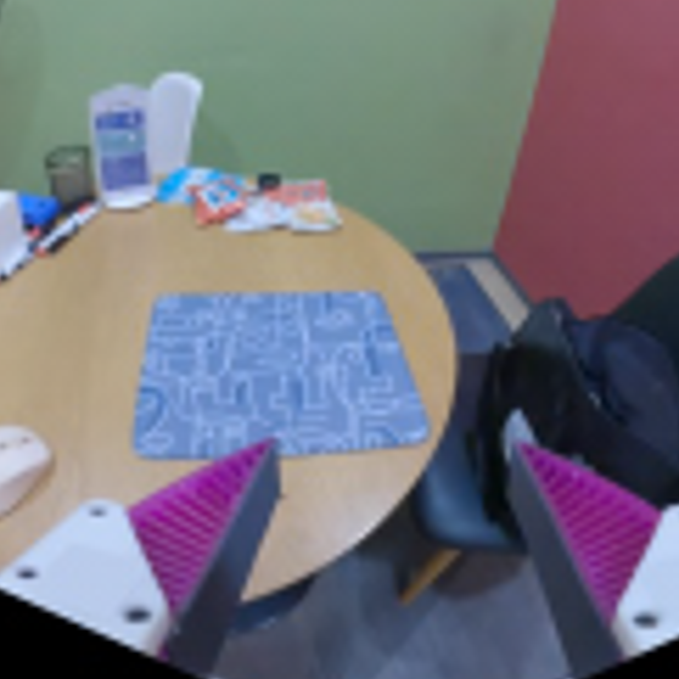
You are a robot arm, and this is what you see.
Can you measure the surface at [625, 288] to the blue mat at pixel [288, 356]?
125.8 cm
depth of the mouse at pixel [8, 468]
36.1 cm
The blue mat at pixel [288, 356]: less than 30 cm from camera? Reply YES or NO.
NO
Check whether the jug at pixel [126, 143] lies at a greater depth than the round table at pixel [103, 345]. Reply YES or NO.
YES
